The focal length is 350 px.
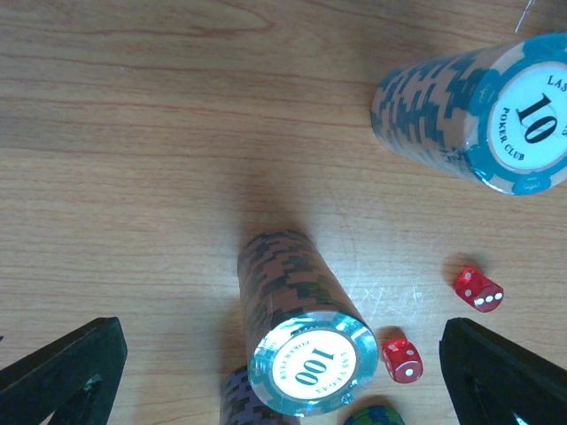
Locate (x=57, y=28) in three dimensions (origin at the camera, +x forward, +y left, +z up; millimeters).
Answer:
(126, 82, 68)

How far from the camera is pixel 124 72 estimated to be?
0.13 meters

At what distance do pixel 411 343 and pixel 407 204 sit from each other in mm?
77

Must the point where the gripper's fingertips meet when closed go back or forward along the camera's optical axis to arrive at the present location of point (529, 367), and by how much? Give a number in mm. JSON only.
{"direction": "back", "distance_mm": 32}

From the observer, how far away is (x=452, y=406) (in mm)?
210

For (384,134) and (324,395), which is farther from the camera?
(384,134)

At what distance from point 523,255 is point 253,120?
0.16 meters

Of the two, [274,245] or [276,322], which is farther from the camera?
[274,245]

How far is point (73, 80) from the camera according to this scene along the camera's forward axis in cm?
13.2

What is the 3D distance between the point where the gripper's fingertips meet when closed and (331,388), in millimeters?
27

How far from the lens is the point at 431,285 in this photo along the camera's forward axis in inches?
7.11

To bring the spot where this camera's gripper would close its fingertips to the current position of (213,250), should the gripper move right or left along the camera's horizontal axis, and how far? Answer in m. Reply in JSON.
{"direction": "left", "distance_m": 0.032}

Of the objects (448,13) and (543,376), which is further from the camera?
(448,13)

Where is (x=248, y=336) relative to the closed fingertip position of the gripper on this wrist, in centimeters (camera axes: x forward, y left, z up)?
(1.3, 1.1, -0.4)

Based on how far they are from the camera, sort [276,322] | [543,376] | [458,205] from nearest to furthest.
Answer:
1. [543,376]
2. [276,322]
3. [458,205]

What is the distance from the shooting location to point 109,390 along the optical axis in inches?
3.46

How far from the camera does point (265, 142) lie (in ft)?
0.48

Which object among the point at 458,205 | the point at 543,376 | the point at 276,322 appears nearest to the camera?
the point at 543,376

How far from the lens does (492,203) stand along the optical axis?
0.17 meters

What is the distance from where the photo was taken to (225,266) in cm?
16.3

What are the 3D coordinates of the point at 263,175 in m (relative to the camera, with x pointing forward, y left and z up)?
(0.152, 0.007, 0.017)

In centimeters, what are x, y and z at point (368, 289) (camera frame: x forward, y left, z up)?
(17.7, -4.5, -3.9)

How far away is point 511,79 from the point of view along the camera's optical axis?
83 mm

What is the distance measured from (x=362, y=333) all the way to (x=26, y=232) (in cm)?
14.3

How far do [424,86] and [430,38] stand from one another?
0.05 meters

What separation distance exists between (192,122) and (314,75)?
0.05 meters

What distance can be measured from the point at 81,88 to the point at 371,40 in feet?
0.38
